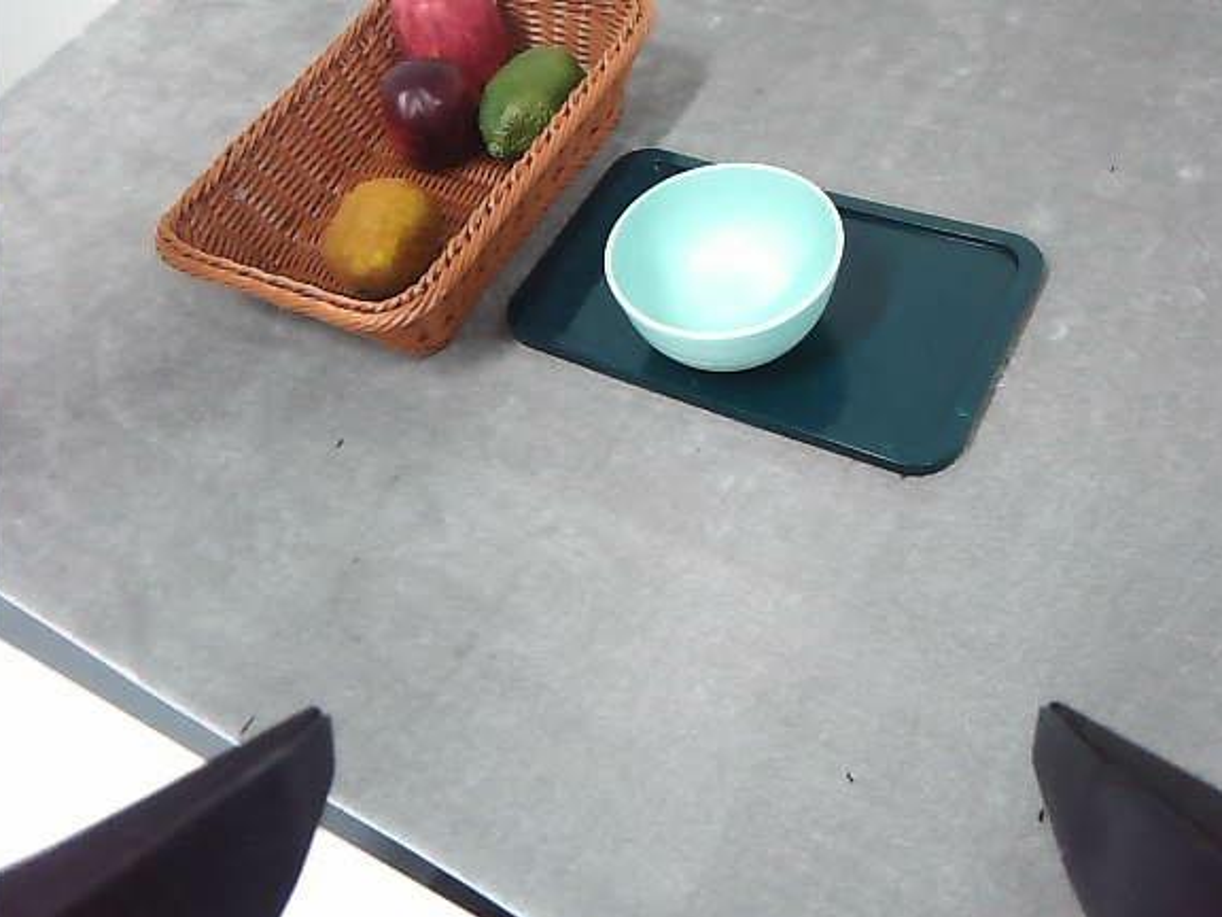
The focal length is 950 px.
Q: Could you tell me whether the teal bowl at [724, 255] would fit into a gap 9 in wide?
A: yep
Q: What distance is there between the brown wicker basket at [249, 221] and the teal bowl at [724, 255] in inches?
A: around 11.4 in
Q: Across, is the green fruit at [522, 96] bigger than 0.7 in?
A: yep
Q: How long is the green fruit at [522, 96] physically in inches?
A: around 2.8 in
